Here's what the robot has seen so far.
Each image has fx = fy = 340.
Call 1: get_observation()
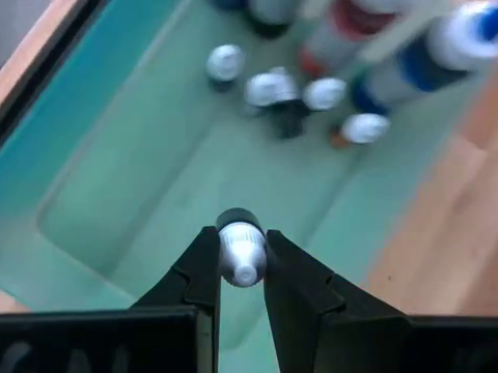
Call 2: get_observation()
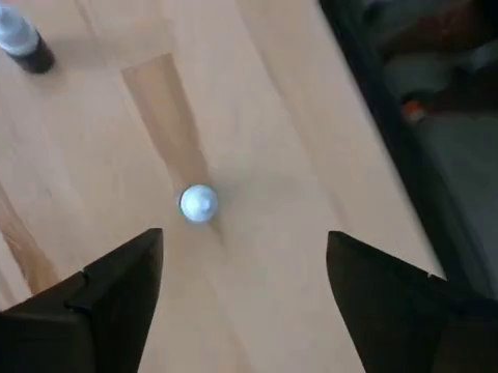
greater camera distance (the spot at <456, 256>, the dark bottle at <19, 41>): spot at <456, 256>
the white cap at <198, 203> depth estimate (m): 0.157
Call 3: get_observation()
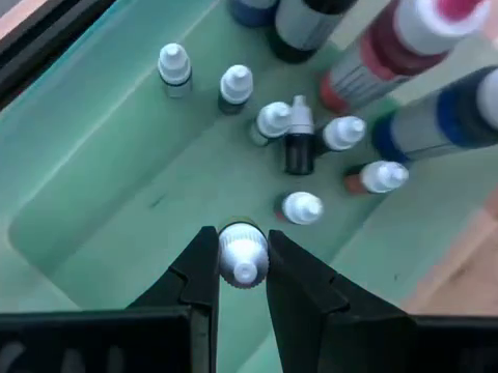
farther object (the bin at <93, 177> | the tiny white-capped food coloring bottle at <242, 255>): bin
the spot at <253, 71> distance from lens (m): 0.224
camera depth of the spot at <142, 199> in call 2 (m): 0.186
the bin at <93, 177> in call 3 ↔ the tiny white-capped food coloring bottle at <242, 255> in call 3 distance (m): 0.148
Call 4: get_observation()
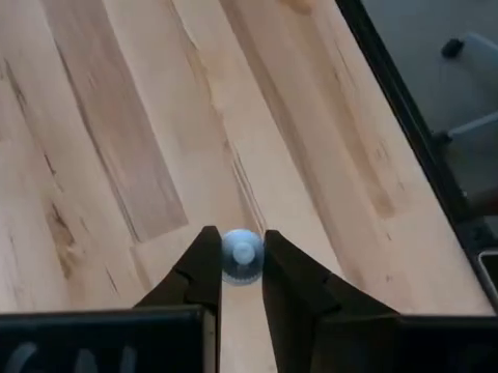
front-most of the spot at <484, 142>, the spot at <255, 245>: spot at <255, 245>
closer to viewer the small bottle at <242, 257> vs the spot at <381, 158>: small bottle at <242, 257>
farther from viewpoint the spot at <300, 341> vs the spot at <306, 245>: spot at <306, 245>
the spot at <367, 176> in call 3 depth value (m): 0.198
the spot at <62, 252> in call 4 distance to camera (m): 0.211
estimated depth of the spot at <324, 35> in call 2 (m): 0.220
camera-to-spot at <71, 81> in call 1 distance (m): 0.221
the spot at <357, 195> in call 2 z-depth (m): 0.219
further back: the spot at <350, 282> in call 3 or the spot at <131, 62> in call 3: spot at <131, 62> in call 3
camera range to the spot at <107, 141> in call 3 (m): 0.206
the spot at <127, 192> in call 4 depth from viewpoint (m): 0.227
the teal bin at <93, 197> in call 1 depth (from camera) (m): 0.220
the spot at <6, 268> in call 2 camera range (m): 0.165
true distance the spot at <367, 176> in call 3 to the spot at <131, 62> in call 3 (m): 0.163
